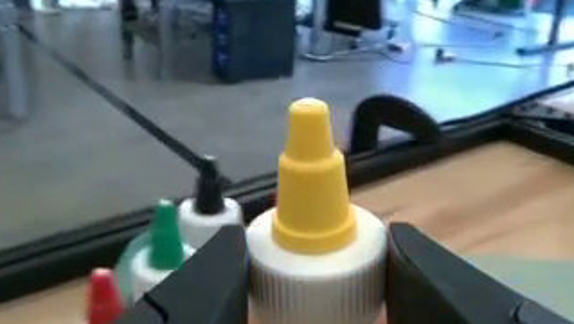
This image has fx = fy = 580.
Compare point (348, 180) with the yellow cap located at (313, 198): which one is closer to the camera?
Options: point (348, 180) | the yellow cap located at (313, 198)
the yellow cap located at (313, 198)
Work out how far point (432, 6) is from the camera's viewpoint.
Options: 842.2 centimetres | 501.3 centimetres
501.3 centimetres
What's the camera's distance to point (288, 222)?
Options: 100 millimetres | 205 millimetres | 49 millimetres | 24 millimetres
100 millimetres
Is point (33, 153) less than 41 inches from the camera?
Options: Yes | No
No
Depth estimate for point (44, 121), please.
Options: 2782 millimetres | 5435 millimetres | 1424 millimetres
2782 millimetres
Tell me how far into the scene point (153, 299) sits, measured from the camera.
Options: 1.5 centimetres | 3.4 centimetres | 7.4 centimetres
7.4 centimetres
